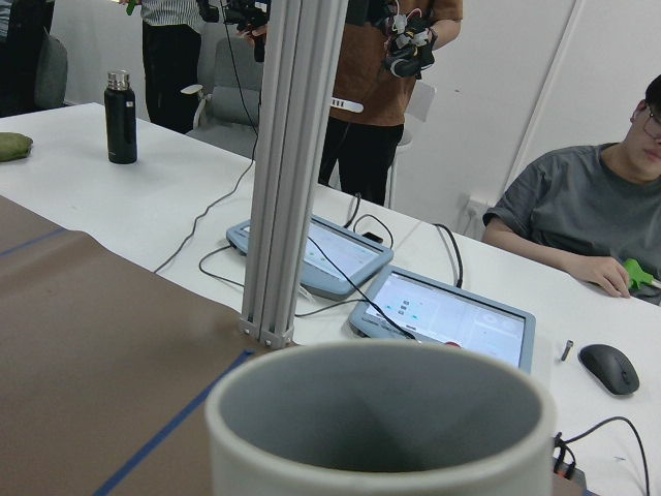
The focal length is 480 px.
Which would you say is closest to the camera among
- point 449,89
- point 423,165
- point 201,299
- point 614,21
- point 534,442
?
point 534,442

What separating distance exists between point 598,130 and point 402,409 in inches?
88.93

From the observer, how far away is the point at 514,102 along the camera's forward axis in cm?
213.5

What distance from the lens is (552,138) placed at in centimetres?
213.3

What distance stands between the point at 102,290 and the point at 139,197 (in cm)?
50.3

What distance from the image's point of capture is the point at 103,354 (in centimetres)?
55.4

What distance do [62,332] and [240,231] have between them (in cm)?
45.4

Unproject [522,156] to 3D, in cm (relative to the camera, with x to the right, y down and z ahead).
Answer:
(88.0, -41.6, 220.9)

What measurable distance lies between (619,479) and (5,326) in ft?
2.664

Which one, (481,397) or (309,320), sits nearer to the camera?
(481,397)

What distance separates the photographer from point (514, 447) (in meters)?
0.106

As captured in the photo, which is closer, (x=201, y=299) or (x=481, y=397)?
(x=481, y=397)

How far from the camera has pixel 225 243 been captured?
994mm

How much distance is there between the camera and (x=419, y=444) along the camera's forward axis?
0.532 ft

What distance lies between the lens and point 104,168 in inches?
47.38

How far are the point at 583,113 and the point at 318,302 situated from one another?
1748 millimetres

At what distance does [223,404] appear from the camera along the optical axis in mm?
132

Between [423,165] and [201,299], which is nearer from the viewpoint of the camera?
[201,299]

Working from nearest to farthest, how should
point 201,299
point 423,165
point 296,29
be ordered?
point 296,29
point 201,299
point 423,165

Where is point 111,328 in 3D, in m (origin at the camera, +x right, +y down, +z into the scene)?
(-0.274, 0.101, 0.593)

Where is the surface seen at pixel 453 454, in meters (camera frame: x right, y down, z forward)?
(0.039, 0.067, 0.153)

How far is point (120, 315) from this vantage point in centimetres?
61.3

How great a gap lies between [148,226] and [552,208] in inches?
38.68
